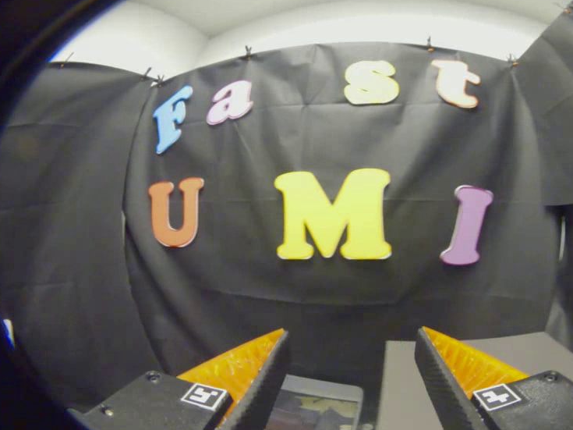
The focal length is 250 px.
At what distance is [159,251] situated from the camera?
1.01 metres

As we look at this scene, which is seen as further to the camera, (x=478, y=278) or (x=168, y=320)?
(x=168, y=320)

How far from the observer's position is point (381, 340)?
0.70 meters

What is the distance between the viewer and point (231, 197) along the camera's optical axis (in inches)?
35.45

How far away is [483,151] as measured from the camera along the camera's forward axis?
2.012 ft

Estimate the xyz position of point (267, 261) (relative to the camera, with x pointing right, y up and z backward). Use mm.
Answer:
(-67, -177, -837)

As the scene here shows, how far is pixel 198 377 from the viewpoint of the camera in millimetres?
86

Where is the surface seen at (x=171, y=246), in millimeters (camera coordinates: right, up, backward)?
(-498, -134, -981)

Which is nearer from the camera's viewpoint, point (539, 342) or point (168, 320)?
point (539, 342)

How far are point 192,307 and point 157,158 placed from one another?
30.32 inches

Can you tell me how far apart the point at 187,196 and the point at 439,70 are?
113.7 cm

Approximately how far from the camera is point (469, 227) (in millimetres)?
623

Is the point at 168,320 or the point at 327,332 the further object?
the point at 168,320

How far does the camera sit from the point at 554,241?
45.6 centimetres

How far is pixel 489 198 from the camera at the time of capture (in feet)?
1.97

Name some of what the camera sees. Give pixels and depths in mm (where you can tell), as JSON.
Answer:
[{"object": "counter", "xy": [414, 411], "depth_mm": 200}, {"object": "washing machine", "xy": [308, 427]}]

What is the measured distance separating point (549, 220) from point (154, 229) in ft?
5.08

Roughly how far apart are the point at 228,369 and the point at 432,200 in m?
0.76
